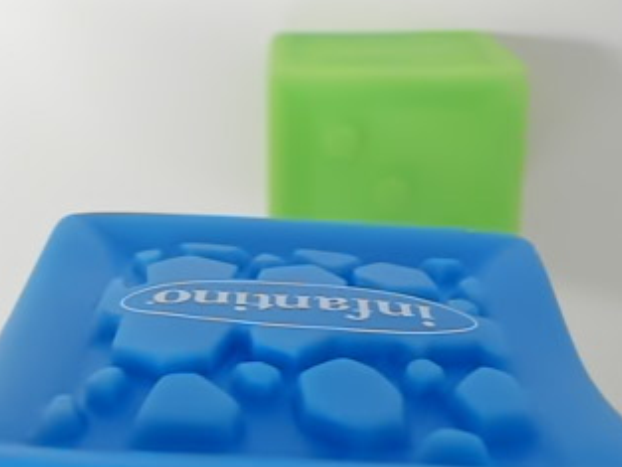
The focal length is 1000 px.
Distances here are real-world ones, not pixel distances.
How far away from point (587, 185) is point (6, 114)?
0.151m

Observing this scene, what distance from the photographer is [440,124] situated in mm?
206

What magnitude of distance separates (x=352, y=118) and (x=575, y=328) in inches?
4.24

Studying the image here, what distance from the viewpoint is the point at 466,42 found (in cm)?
23.5

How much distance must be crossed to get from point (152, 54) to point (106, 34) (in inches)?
0.48

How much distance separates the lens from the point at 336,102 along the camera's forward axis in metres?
0.205

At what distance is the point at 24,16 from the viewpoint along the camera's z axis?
0.249 m

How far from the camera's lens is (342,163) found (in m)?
0.208

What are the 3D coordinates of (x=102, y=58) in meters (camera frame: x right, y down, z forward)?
(-0.053, -0.044, 0.252)

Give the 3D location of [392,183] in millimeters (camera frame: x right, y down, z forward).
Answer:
(17, -10, 209)

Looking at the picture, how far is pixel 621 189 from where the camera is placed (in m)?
0.265

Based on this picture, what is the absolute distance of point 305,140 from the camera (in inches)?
8.13

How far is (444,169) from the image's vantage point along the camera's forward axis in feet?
0.683

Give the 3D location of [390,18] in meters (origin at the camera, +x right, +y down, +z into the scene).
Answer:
(0.020, -0.054, 0.250)

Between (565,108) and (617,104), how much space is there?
0.013m

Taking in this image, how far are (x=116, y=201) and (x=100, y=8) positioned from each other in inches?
1.97

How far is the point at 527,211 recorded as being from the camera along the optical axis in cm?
26.6
